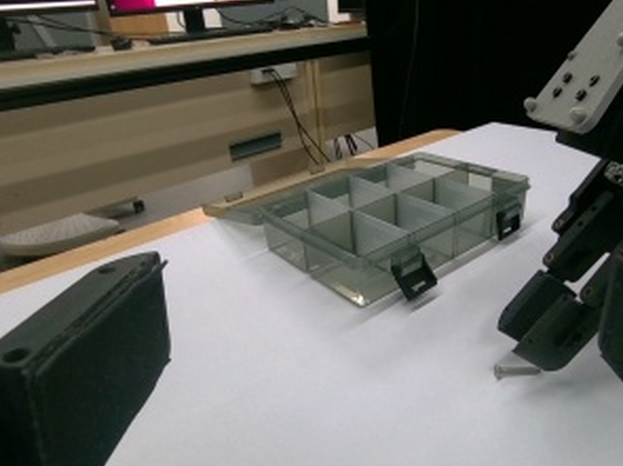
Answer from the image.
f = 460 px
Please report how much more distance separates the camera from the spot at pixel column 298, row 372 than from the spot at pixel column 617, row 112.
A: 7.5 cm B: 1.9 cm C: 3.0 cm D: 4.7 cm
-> A
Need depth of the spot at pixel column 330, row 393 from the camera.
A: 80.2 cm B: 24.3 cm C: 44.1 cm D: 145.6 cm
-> B
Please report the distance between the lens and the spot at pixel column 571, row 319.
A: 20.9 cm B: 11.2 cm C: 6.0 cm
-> A
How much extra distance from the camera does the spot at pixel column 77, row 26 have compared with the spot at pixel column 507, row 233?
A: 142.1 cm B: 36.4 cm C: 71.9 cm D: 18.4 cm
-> A
